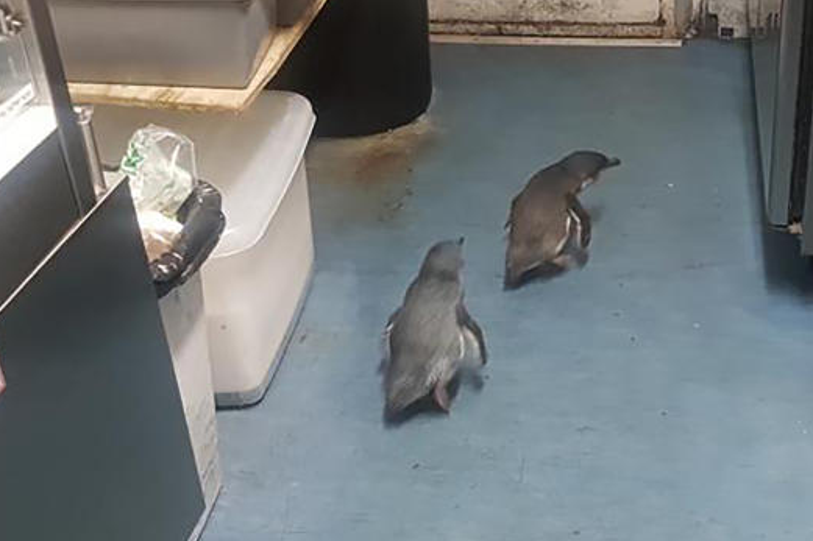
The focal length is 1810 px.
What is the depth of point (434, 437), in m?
2.909
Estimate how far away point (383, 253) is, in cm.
335.8
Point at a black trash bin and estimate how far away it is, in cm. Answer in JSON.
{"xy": [376, 7], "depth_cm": 363.6}
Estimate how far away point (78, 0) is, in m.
2.674
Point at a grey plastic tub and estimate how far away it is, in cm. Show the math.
Position in the image: (163, 35)
Edge pixels: (56, 36), (272, 31)
Size in pixels = √((272 - 56)² + (36 - 31)²) = 216 px
Actual size ≈ 32.1 cm
Depth = focal length × actual size / size in pixels = 1810 × 32.1 / 216 = 269.0 cm
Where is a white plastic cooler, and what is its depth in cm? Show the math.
Position in the image: (253, 229)
Edge pixels: (231, 114), (259, 398)
Size in pixels = √((259 - 231)² + (398 - 114)²) = 285 px
Actual size ≈ 46.9 cm
Depth = focal length × actual size / size in pixels = 1810 × 46.9 / 285 = 297.9 cm
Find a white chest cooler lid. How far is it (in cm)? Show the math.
Position in the image: (230, 155)
Edge pixels: (92, 120), (297, 170)
Size in pixels = √((297 - 92)² + (170 - 120)²) = 211 px
Actual size ≈ 34.6 cm
Depth = focal length × actual size / size in pixels = 1810 × 34.6 / 211 = 296.8 cm
